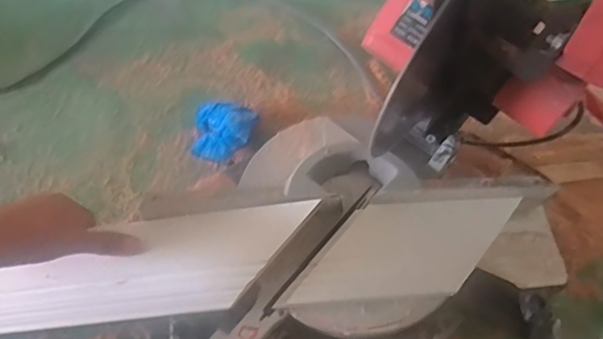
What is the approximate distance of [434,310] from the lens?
0.527 m

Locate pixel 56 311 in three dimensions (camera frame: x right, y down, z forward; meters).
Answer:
(-0.241, 0.139, 0.503)

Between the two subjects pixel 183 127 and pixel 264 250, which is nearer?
pixel 264 250

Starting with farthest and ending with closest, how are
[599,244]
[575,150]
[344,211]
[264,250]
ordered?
[575,150] > [599,244] > [344,211] > [264,250]

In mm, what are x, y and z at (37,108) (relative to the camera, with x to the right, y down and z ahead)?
(-360, -83, 697)

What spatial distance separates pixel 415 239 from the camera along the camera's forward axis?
539mm

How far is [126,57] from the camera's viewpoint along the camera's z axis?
742mm

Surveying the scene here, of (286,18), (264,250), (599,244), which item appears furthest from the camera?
(286,18)

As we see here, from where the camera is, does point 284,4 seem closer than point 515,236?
No

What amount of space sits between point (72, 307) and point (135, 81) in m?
0.343

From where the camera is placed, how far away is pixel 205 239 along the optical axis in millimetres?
504

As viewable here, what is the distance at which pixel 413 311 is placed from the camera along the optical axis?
0.521 m

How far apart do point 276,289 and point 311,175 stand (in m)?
0.128

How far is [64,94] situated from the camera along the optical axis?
0.713m

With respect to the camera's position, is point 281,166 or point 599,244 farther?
point 599,244

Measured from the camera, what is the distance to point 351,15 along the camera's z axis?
80.9 centimetres

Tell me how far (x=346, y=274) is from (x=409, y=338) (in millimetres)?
99

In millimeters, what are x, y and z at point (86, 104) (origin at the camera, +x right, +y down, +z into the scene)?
(-296, -89, 706)

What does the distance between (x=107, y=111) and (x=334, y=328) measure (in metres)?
0.425

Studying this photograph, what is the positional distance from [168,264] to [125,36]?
1.352ft

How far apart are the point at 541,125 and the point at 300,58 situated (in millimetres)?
451

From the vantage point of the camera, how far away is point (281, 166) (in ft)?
1.926

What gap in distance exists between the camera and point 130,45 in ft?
2.466
